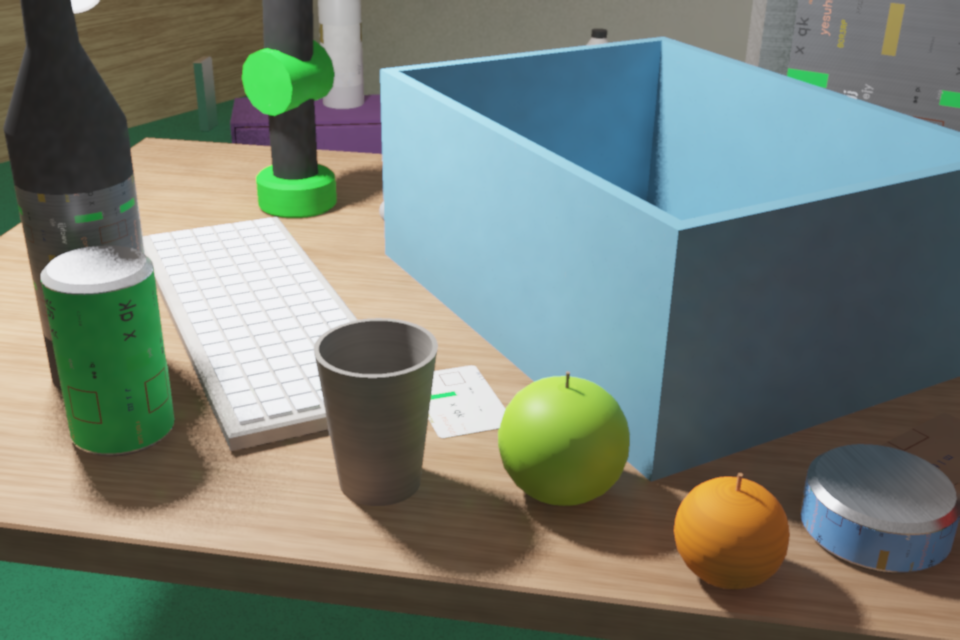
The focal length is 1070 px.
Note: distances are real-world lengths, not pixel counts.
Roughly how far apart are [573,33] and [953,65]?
8.896 ft

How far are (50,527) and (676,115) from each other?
67.6 centimetres

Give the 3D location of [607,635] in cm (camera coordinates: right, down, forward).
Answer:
(7.0, 17.3, 58.5)

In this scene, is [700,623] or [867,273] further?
[867,273]

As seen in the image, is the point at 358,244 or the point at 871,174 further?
the point at 358,244

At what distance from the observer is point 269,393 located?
2.379ft

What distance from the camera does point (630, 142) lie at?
1054mm

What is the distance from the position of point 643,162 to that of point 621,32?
95.22 inches

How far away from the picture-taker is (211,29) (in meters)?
4.03

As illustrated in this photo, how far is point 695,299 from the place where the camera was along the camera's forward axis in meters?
0.62

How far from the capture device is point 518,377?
2.572ft

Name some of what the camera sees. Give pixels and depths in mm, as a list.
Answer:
- can (109, 349): 647 mm
- keyboard (249, 324): 816 mm

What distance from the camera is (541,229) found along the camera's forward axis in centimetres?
72.4

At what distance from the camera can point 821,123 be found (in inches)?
34.15

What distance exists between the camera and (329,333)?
637mm

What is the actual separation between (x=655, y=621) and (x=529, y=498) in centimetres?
11.4

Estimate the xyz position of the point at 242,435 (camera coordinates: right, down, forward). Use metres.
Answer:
(-0.153, 0.074, 0.688)

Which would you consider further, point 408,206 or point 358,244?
point 358,244
